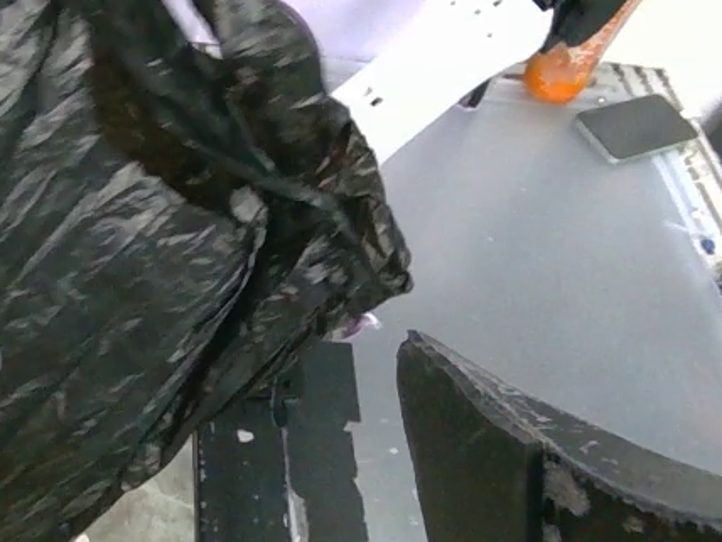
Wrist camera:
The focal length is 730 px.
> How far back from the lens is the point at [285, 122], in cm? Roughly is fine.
I'd say 23cm.
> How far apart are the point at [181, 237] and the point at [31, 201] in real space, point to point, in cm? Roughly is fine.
Close to 5cm.
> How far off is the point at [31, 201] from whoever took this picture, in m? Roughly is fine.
About 0.21m from the camera.
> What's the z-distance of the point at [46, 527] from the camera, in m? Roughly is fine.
Somewhere near 0.29m.
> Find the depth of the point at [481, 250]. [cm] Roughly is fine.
About 69cm.
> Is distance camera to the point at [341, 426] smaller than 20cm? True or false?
false
